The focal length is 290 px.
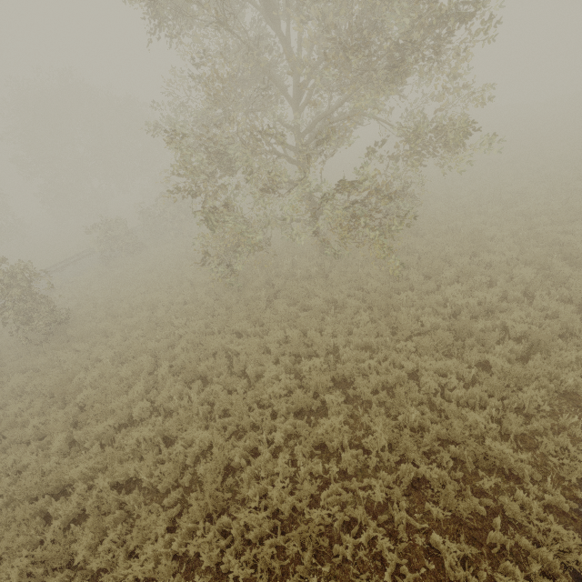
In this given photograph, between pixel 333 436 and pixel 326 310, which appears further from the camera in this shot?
pixel 326 310

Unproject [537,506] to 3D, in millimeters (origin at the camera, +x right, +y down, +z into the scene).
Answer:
(3954, 3444, 4660)

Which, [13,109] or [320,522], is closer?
[320,522]

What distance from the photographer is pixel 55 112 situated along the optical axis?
94.4 ft

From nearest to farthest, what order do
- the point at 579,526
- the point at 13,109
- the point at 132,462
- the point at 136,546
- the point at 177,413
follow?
the point at 579,526, the point at 136,546, the point at 132,462, the point at 177,413, the point at 13,109

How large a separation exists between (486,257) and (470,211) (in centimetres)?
488

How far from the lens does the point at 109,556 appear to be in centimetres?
537

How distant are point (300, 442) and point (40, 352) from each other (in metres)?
12.9

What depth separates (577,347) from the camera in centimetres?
699

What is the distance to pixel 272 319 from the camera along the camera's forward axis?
10219mm

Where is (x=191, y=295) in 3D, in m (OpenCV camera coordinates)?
(-4.50, 0.19, 13.16)

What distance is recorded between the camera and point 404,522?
4.89m

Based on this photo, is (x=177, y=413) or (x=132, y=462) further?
(x=177, y=413)

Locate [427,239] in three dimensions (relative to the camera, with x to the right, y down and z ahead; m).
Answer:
(6.07, -2.28, 12.91)

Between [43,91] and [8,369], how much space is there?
102 ft

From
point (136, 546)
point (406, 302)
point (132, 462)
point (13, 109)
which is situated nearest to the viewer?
point (136, 546)

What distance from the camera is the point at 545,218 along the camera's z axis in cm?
1177

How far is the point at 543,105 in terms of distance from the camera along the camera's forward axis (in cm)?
3250

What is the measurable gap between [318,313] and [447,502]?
20.2 ft

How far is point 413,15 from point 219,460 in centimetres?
1087

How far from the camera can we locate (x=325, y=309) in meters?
10.7

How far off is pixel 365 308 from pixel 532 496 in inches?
241
